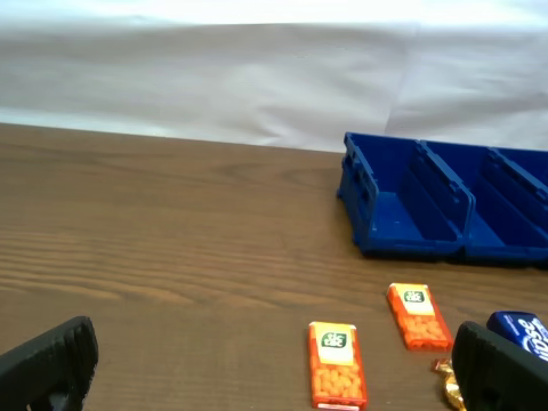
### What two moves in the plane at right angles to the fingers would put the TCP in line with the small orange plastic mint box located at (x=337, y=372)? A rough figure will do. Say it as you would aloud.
four centimetres right and fifteen centimetres down

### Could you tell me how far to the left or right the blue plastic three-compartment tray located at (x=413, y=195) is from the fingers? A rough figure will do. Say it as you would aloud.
sixteen centimetres right

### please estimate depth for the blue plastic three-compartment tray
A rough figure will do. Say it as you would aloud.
forty-six centimetres

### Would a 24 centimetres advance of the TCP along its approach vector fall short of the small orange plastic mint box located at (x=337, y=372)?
nope

